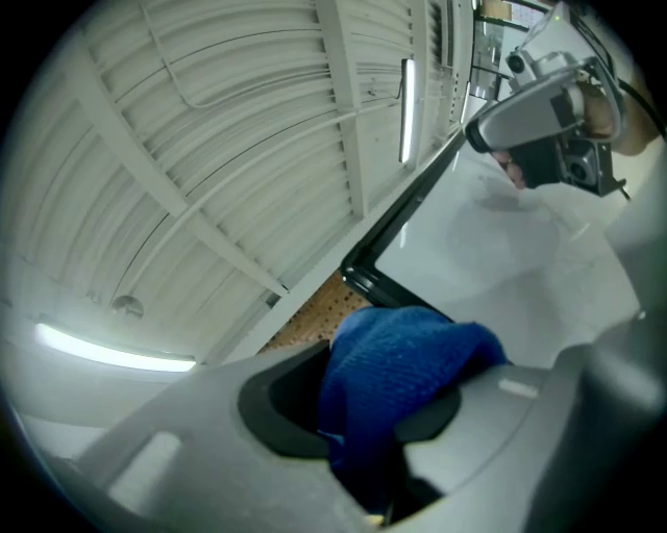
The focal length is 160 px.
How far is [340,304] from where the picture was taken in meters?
1.491

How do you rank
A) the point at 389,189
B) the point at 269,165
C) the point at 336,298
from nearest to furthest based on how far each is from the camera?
the point at 269,165, the point at 336,298, the point at 389,189

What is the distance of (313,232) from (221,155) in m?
1.201

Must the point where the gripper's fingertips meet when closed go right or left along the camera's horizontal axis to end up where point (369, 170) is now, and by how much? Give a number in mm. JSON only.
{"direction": "right", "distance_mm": 370}

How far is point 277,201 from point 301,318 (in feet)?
3.671

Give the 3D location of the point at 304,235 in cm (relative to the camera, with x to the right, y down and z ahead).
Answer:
(-40.8, -32.5, 175.5)

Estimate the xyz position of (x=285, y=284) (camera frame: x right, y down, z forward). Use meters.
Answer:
(-0.610, 0.226, 1.664)

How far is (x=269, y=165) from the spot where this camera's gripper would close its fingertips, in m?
1.409

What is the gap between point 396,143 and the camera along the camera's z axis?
1.953m

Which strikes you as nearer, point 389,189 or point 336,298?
point 336,298

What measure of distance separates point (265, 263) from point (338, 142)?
58.15 inches

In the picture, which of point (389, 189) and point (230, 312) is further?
point (389, 189)

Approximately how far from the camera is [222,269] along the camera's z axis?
117.4 cm

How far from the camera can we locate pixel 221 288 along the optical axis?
123.8cm

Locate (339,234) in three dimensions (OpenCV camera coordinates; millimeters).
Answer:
(-18, -366, 1923)

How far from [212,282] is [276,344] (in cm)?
82.1

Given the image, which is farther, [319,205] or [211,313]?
[319,205]

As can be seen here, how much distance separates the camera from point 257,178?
42.08 inches

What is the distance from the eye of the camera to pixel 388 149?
190.9cm

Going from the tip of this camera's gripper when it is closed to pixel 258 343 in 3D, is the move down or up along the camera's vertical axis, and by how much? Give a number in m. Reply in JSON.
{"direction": "down", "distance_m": 0.735}

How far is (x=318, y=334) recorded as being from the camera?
4.508 ft

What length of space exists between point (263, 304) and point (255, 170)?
51.47 inches

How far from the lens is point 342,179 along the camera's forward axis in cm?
171.7

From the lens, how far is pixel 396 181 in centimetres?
236.5

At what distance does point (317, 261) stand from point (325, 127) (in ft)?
4.542

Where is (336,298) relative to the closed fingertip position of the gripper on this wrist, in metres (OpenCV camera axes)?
(-0.053, 0.283, 1.417)

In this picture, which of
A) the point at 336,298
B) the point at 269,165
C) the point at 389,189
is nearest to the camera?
the point at 269,165
